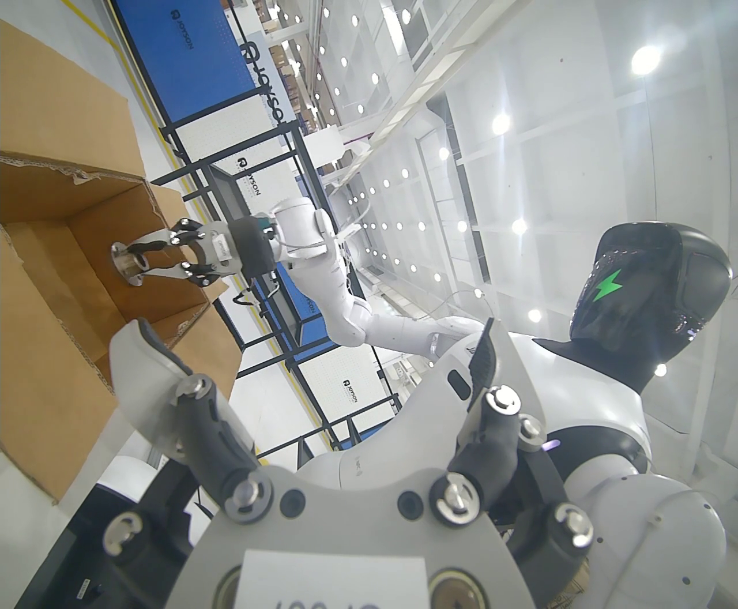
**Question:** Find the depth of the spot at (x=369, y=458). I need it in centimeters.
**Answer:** About 47 centimeters.

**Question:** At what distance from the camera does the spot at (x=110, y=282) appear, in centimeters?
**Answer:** Roughly 47 centimeters from the viewpoint.

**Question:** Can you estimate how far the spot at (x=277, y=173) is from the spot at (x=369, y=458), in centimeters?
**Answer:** About 310 centimeters, straight-line.

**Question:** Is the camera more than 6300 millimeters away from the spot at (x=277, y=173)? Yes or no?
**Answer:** No

